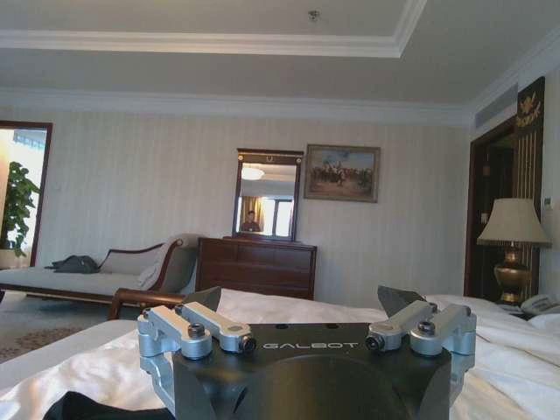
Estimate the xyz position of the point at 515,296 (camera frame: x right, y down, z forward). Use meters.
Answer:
(1.522, 0.532, 2.217)

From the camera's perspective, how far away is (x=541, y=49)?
7.994ft

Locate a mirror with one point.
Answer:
[269, 195]

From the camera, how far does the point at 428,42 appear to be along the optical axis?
2.52 m

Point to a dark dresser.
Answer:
(255, 267)

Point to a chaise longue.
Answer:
(97, 278)

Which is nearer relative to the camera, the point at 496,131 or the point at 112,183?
the point at 496,131

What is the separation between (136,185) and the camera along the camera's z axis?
380.3 centimetres

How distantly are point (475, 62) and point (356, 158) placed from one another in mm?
1327

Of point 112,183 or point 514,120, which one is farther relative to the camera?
point 112,183

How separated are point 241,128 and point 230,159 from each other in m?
0.36

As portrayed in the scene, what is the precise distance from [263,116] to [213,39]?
1.05 metres

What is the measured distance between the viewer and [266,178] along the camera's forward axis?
3.67 m

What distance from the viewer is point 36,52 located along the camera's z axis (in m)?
3.09

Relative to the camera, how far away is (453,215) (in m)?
3.50

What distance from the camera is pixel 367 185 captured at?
3.60m

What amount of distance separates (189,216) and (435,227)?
8.421ft

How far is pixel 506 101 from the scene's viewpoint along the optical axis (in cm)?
289.4

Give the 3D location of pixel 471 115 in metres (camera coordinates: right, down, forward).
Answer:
(1.954, -1.013, 3.518)

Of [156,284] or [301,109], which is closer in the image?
[156,284]
